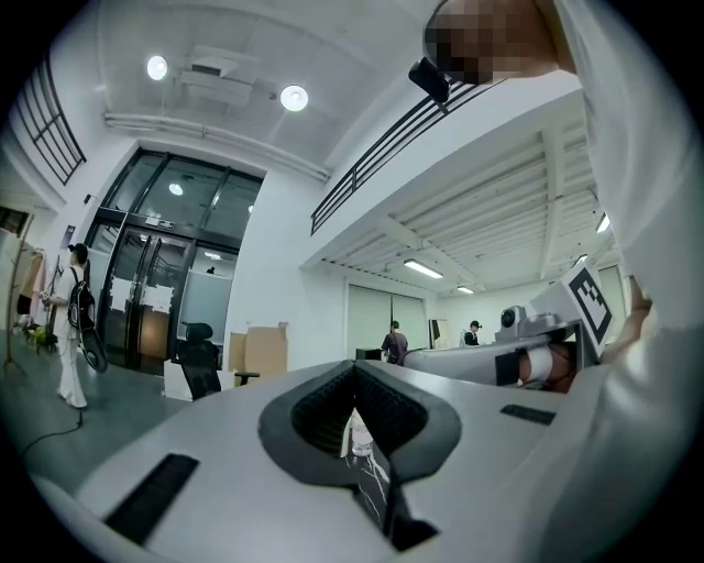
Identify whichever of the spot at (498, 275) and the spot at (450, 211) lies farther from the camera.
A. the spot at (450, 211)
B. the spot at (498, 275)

B.

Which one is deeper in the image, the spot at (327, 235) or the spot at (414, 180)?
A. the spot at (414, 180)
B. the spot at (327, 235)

B.

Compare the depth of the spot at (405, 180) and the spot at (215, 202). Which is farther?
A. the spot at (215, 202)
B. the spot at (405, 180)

A.

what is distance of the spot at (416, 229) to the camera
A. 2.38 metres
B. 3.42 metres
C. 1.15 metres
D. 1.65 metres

A.

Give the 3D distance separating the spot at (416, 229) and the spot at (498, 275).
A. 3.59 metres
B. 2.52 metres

A.

